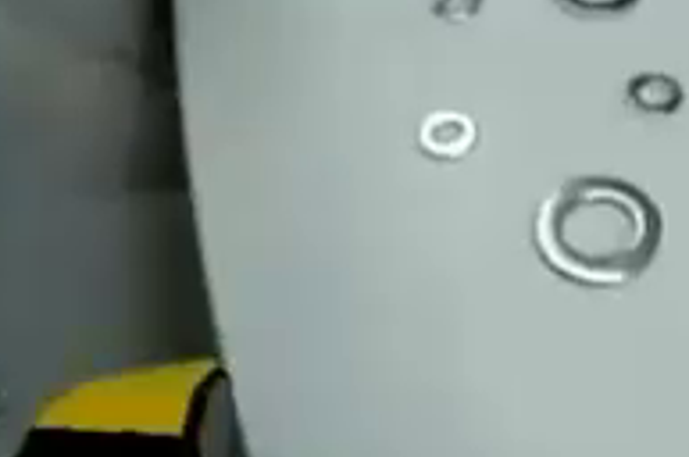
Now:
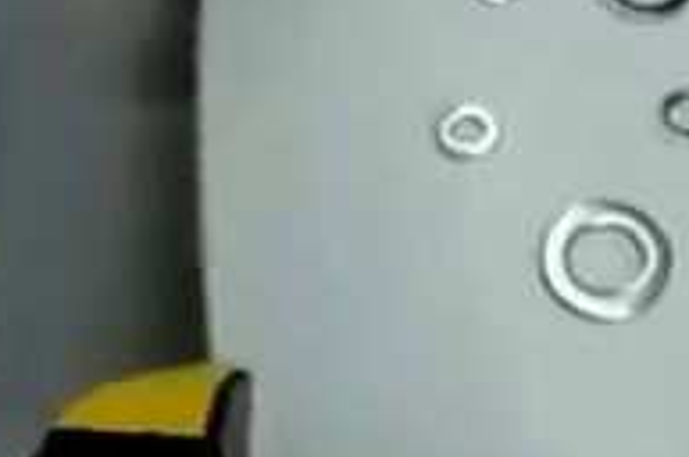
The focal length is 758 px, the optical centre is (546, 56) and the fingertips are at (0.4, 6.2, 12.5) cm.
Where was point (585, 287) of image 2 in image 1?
[580, 256]
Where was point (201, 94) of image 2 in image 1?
[188, 140]
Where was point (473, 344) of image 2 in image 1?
[478, 324]
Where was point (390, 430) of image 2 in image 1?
[407, 416]
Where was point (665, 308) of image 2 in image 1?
[659, 266]
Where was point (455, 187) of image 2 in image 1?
[439, 187]
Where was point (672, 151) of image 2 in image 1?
[645, 126]
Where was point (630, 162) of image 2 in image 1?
[605, 141]
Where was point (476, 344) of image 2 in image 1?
[481, 323]
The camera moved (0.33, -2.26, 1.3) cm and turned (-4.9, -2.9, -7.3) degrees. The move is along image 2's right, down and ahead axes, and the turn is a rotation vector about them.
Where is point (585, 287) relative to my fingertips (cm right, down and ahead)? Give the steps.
In image 1: (580, 256)
Lens distortion: small
Corrected for the turn = (580, 256) rotated by (4.9, 2.9, 7.3) degrees = (596, 194)
Shift in y = 194 − 287 = -93 px
Pixels from centre = 194 − 56 = 138 px
Depth = (focal length × move down − pixels from centre × move ahead) / shift = (758 × (-2.26) − 138 × 1.3) / (-93) = (-1713.08 − 179.4) / (-93) = -1892.48 / (-93) = 20.3 cm
Right of the camera ≈ 1.1 cm
Down from the camera ≈ 6.4 cm
Offset = (right, down, depth) − fingertips = (1.1, 6.4, 20.3) − (0.4, 6.2, 12.5) = (0.7, 0.2, 7.8) cm
Is that point where the fingertips would close? no
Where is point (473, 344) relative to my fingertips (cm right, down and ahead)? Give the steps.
In image 1: (478, 324)
Lens distortion: large, but it has little effect on this depth
Corrected for the turn = (478, 324) rotated by (4.9, 2.9, 7.3) degrees = (489, 244)
Shift in y = 244 − 344 = -100 px
Pixels from centre = 244 − 56 = 188 px
Depth = (focal length × move down − pixels from centre × move ahead) / shift = (758 × (-2.26) − 188 × 1.3) / (-100) = (-1713.08 − 244.4) / (-100) = -1957.48 / (-100) = 19.6 cm
Right of the camera ≈ -2.0 cm
Down from the camera ≈ 7.8 cm
Offset = (right, down, depth) − fingertips = (-2.0, 7.8, 19.6) − (0.4, 6.2, 12.5) = (-2.4, 1.6, 7.1) cm
Is that point where the fingertips would close? no
